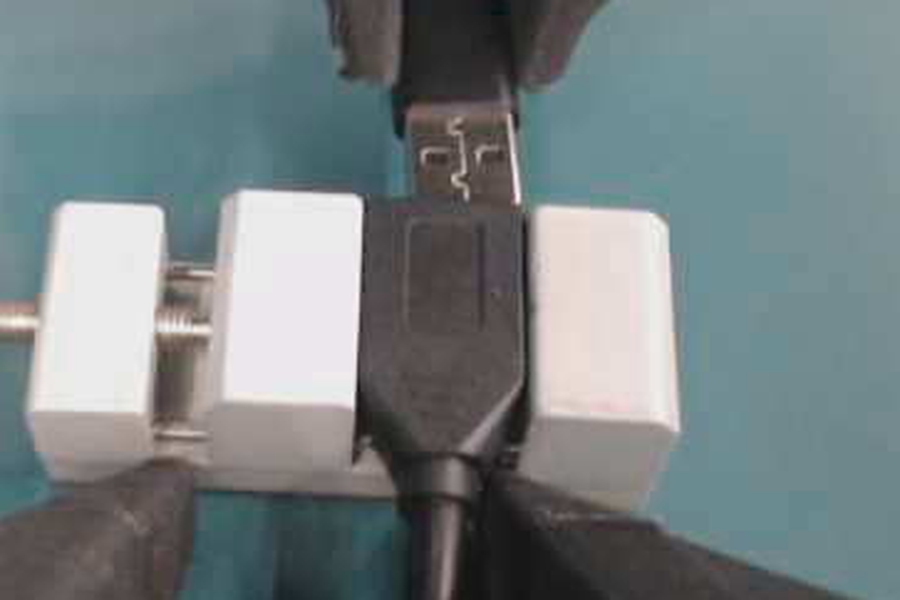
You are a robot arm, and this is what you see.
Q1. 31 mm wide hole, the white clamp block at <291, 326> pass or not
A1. Yes

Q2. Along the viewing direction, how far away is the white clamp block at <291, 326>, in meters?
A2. Roughly 0.149 m

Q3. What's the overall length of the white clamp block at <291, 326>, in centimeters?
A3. Roughly 2.7 cm

